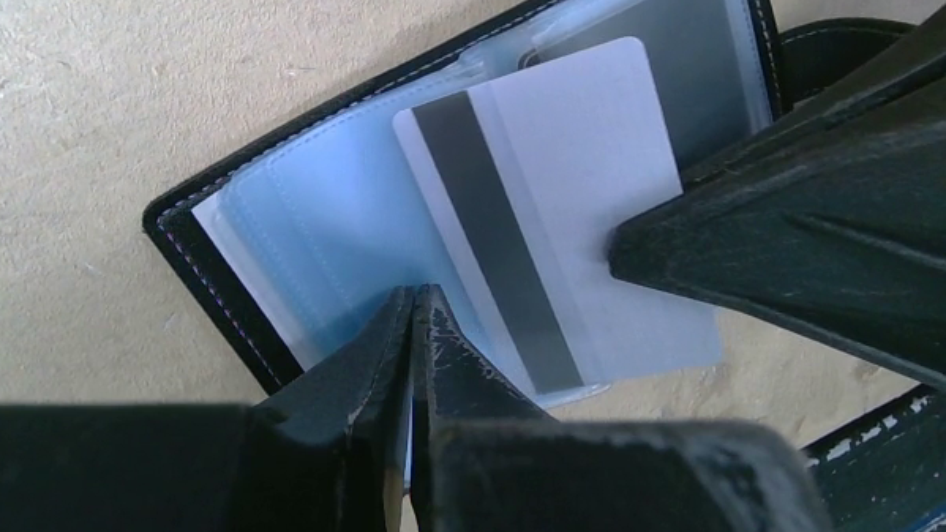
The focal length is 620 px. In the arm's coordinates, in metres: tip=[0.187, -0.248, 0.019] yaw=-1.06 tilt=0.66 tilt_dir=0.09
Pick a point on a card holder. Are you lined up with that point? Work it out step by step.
Card holder: at (533, 32)
Going straight down, the gripper lands at: (405, 285)
Gap right in the picture ≈ 0.029 m
Gap up in the picture ≈ 0.063 m
Picture right, in the arm's axes = (cos(yaw), sin(yaw)) = (cos(-1.06), sin(-1.06)) = (0.489, -0.872)
Picture up, in the arm's axes = (-sin(yaw), cos(yaw)) = (0.872, 0.489)
Move = gap right × picture right + gap up × picture up = 0.029 × (0.489, -0.872) + 0.063 × (0.872, 0.489) = (0.069, 0.006) m
Goal = tip + move = (0.187, -0.248) + (0.069, 0.006) = (0.256, -0.242) m
Length of the move = √(0.069² + 0.006²) = 0.069 m
Lined up (within 0.02 m)? 0.069 ≥ 0.02, so no
